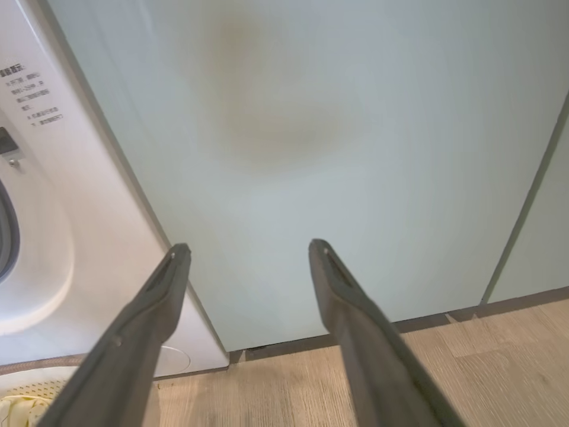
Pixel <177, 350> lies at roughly 18.0 inches from the camera.
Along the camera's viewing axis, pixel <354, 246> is 14.5 inches out.
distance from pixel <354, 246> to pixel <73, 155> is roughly 12.5 inches
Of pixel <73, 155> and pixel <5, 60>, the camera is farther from pixel <73, 155>.
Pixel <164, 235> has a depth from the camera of 12.3 inches.
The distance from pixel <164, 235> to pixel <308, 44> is 9.2 inches.
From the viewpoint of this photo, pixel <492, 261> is 17.0 inches away.
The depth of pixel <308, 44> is 8.8 inches.
